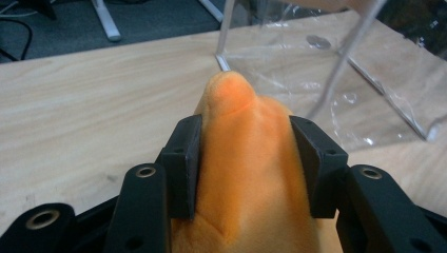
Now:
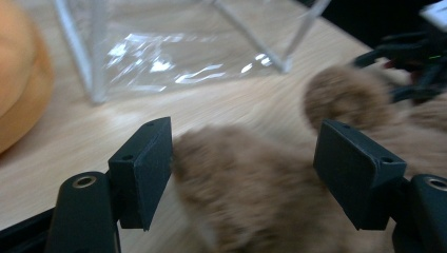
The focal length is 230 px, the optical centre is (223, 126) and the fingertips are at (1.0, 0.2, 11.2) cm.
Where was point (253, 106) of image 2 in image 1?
[402, 180]
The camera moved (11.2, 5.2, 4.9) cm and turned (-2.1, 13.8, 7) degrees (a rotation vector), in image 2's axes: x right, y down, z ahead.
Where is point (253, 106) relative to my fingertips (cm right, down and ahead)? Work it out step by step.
Same point in image 1: (402, 180)
Lens distortion: small
Without the rotation = (402, 180) rotated by (2.1, -13.8, -7) degrees = (329, 148)
Parallax in x = 329 − 253 = 76 px
Pixels from centre = 329 − 223 = 106 px
Depth = (focal length × move right − pixels from centre × move ahead) / parallax = (230 × 11.2 − 106 × 4.9) / 76 = (2576 − 519.4) / 76 = 2056.6 / 76 = 27.1 cm
Right of the camera = (x − centre x) × depth / focal length = (253 − 223) × 27.1 / 230 = 3.5 cm
Down from the camera = (y − centre y) × depth / focal length = (106 − 126) × 27.1 / 230 = -2.4 cm
Offset = (right, down, depth) − fingertips = (3.5, -2.4, 27.1) − (1.0, 0.2, 11.2) = (2.5, -2.6, 15.9) cm
Would closing now pinch that exact spot? no
